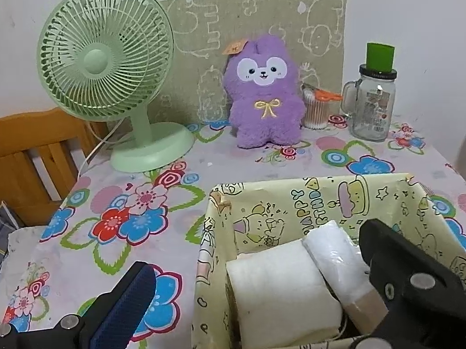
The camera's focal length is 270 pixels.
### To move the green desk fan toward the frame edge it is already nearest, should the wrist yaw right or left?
Right.

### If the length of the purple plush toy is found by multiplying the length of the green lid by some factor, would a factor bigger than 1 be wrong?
No.

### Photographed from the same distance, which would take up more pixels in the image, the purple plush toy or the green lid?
The purple plush toy.

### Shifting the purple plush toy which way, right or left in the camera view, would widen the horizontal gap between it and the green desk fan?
Right.

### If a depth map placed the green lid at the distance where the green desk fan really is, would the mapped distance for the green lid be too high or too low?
Too low.

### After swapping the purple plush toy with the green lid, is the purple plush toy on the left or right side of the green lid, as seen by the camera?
Right.

